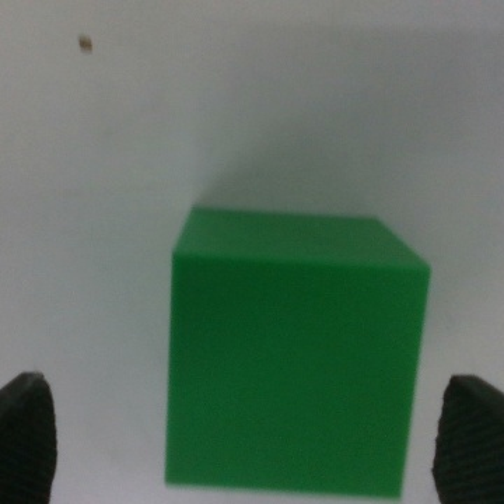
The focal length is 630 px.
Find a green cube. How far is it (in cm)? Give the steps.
Location: (297, 349)
Edge pixels: (169, 345), (418, 361)
Size in pixels = sqrt((418 - 169)**2 + (361 - 345)**2) = 250 px
True size ~ 4.9 cm
Distance = focal length * true size / size in pixels = 630 * 4.9 / 250 = 12.3 cm
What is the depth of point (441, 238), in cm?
16.7
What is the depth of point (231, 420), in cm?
12.6
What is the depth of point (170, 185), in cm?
16.6
